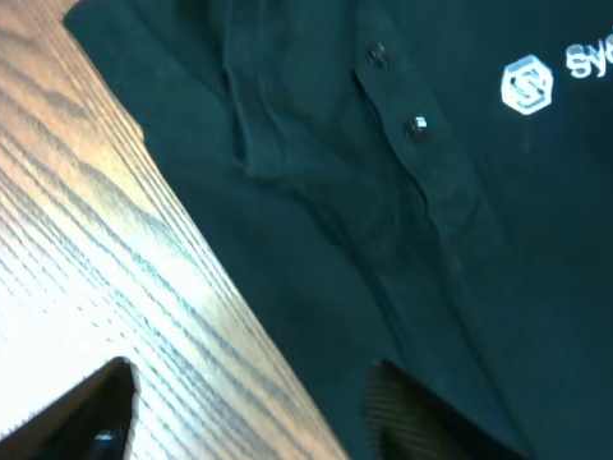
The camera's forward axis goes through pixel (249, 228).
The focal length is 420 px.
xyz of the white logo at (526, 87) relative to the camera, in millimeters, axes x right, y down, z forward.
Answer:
(128, -65, 190)
